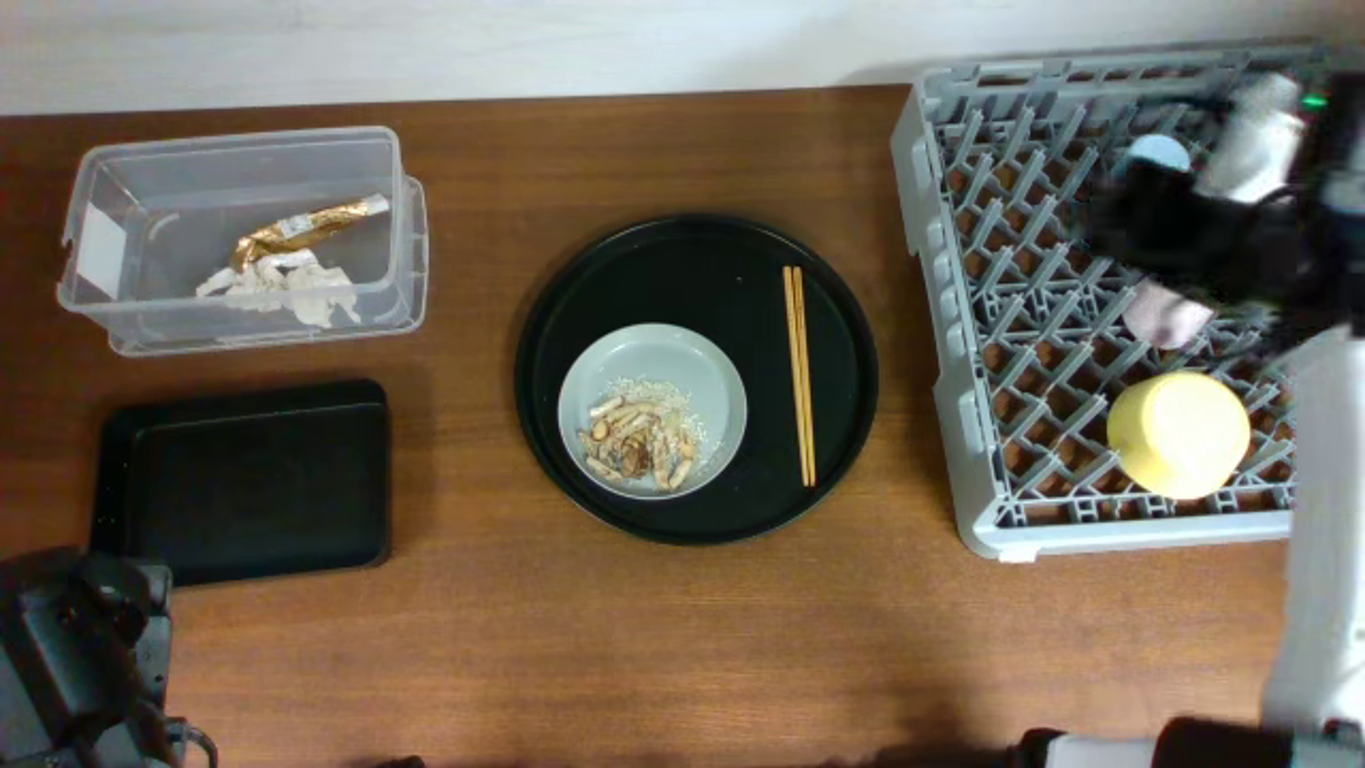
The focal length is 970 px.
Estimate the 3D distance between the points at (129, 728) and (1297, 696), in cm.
47.2
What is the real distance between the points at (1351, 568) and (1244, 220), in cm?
23.8
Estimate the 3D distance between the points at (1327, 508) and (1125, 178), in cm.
26.2
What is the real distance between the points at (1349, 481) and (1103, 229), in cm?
25.2
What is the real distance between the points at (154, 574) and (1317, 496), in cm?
55.4
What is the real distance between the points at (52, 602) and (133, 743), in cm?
6.2
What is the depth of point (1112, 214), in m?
0.626
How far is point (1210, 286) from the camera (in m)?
0.593
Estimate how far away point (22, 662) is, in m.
0.324
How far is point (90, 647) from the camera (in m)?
0.354
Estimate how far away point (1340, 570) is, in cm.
41.9
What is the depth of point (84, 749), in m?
0.333
